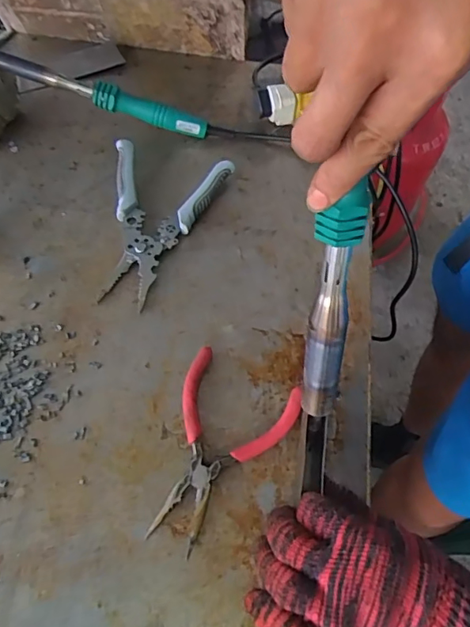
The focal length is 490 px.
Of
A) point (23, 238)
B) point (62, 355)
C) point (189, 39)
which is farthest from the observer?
point (189, 39)

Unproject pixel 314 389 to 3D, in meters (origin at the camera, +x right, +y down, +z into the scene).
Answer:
(0.054, 0.052, 0.333)

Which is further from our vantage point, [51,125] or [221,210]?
[51,125]

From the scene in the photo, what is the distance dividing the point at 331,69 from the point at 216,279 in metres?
0.298

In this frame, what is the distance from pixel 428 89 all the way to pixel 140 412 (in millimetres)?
311

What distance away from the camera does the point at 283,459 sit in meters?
0.381

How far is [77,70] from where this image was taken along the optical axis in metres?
0.668

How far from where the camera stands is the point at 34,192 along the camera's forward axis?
1.680ft

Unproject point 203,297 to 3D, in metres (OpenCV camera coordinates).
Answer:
(-0.029, -0.015, 0.455)

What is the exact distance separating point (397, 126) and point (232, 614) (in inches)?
12.33

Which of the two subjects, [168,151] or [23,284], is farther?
[168,151]

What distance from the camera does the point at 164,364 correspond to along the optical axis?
417mm

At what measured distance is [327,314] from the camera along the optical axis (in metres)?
0.291

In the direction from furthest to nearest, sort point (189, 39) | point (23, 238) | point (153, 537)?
point (189, 39) → point (23, 238) → point (153, 537)

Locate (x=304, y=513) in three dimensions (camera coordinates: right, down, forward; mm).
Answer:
(44, 127, 311)

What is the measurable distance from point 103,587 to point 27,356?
0.193 meters

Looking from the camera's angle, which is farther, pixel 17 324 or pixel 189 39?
pixel 189 39

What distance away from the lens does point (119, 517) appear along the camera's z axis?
35.5 cm

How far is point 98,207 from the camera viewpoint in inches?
19.87

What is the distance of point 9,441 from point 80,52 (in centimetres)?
52.0

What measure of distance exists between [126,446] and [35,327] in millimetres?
138

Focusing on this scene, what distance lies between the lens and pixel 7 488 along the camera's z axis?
363mm

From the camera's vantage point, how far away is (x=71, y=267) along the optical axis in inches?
18.42
